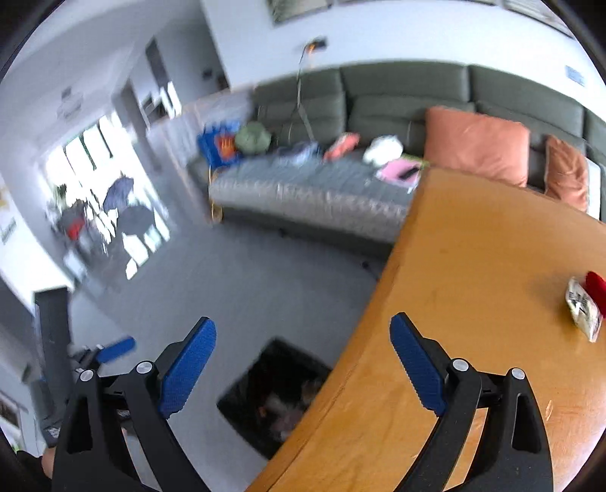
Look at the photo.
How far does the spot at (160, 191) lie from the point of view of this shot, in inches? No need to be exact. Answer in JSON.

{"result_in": 124}

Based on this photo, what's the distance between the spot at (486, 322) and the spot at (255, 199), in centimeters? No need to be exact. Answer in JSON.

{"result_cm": 117}

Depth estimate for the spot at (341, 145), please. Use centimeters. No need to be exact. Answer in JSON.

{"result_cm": 116}

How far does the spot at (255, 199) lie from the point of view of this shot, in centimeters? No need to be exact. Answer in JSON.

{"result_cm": 120}

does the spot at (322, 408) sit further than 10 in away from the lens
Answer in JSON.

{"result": false}

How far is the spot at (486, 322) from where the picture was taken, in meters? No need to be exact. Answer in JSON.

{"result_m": 0.19}

